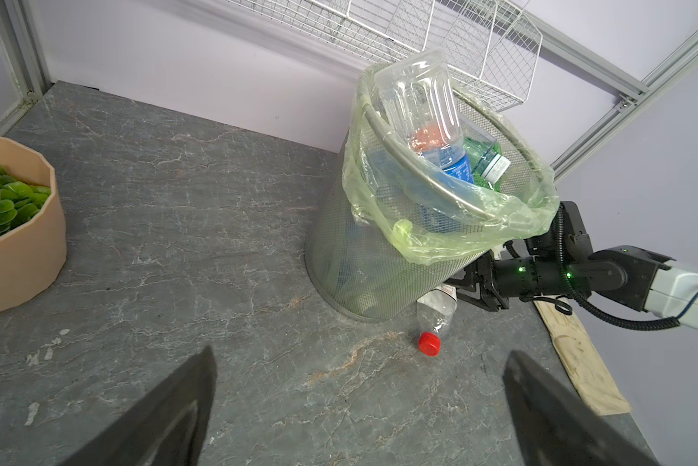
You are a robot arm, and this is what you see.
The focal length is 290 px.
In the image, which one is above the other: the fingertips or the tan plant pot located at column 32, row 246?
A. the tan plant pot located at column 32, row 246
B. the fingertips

A. the tan plant pot located at column 32, row 246

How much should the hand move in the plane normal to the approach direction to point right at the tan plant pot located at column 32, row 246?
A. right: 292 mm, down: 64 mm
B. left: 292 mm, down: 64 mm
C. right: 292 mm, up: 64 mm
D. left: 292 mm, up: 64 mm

B. left: 292 mm, down: 64 mm

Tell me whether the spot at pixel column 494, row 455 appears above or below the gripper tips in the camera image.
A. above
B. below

B. below

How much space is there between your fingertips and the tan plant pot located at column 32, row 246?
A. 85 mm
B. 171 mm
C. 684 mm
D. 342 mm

D. 342 mm

